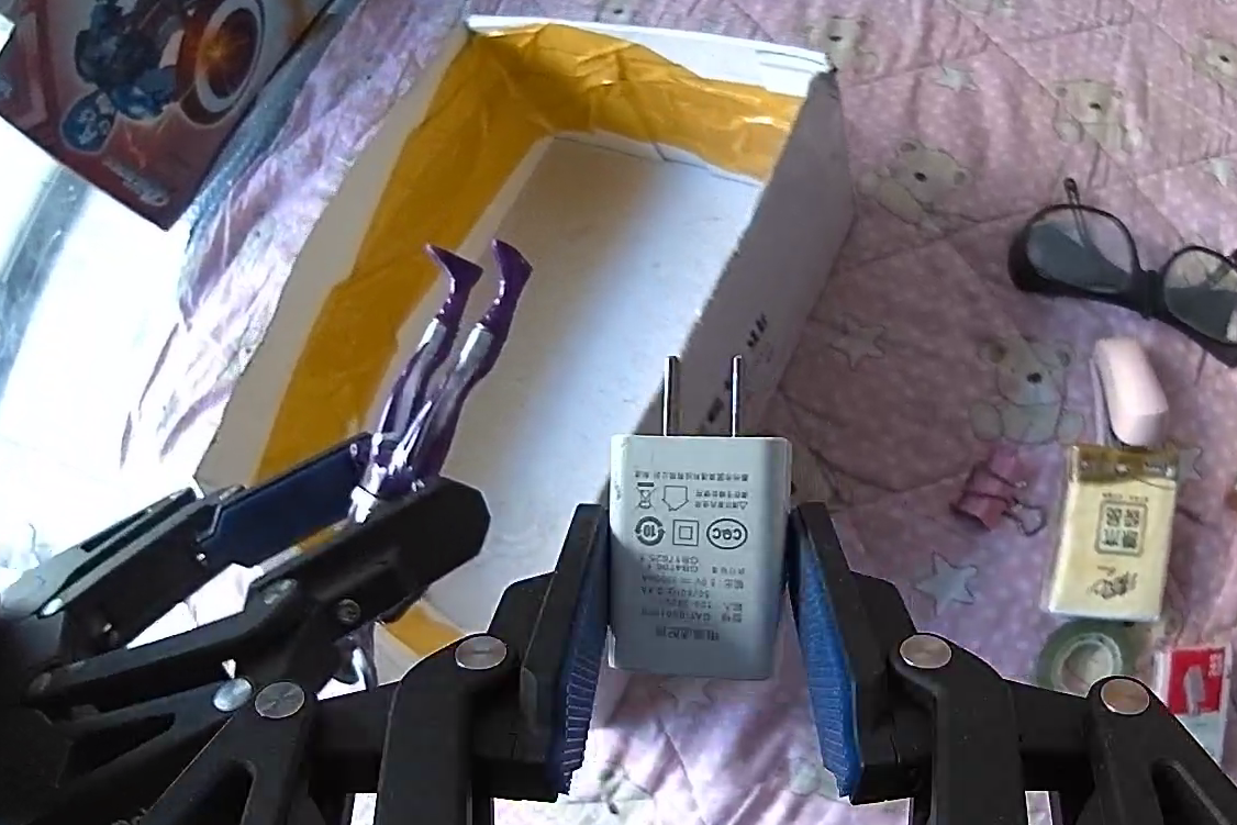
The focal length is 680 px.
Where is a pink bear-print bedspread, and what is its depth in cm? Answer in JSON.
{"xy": [1141, 58], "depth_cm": 34.7}
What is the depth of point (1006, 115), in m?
0.360
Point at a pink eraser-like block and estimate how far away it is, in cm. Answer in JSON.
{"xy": [1129, 389], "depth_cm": 25.1}
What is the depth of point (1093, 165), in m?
0.333
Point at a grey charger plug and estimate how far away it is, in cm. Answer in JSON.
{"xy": [695, 555], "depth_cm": 10.7}
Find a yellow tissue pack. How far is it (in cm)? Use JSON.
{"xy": [1115, 543], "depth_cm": 24.0}
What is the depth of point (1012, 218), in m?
0.337
